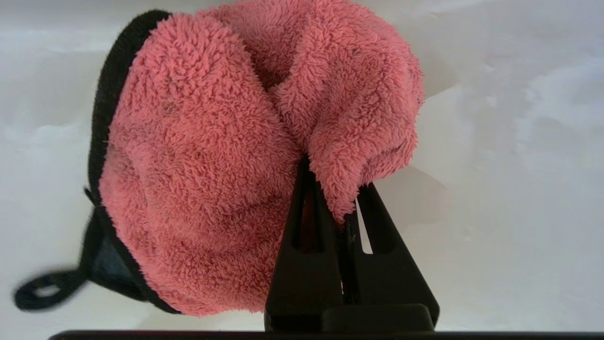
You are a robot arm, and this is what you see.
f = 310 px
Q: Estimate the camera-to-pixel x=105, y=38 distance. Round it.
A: 15 centimetres
